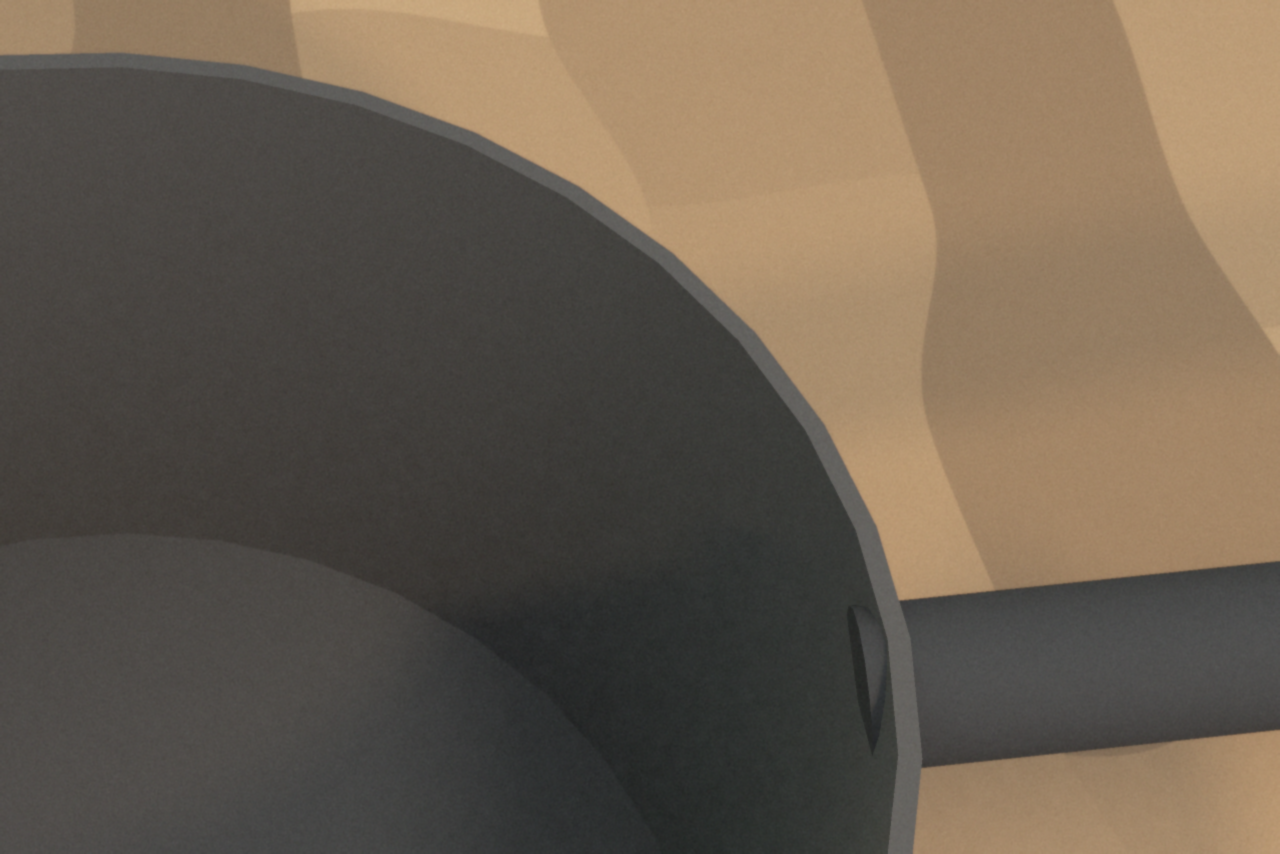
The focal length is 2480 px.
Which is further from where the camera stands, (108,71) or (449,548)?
(449,548)

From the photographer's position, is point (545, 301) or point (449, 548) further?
point (449, 548)

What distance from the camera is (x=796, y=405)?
33.5 cm

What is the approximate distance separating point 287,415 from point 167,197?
0.168 ft

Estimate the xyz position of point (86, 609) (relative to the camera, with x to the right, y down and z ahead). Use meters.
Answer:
(-0.095, 0.031, 0.427)

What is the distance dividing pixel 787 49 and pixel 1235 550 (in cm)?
15.2

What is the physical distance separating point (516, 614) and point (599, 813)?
3.6 cm

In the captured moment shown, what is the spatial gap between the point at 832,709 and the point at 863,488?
5.67 inches

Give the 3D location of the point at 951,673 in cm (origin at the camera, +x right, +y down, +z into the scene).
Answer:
(3.9, 3.1, 31.2)

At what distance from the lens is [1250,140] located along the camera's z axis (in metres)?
0.553

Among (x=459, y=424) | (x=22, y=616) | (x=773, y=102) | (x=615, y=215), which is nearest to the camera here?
(x=615, y=215)

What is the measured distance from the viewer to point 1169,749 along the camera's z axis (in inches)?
17.69

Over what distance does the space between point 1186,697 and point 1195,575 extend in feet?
0.055

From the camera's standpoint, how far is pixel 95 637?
1.392ft

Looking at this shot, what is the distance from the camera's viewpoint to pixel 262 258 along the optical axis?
0.384 m

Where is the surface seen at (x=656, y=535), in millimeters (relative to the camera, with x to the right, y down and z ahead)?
(3, 17, 379)

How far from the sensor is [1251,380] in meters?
0.508

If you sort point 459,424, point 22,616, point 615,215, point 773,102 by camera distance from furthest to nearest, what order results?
point 773,102
point 22,616
point 459,424
point 615,215

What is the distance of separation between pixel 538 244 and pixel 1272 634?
0.118 metres

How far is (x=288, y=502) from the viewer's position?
1.408 feet

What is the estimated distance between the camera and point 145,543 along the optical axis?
43.8cm

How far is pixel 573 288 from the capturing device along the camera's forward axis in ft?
1.189

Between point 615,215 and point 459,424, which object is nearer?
point 615,215
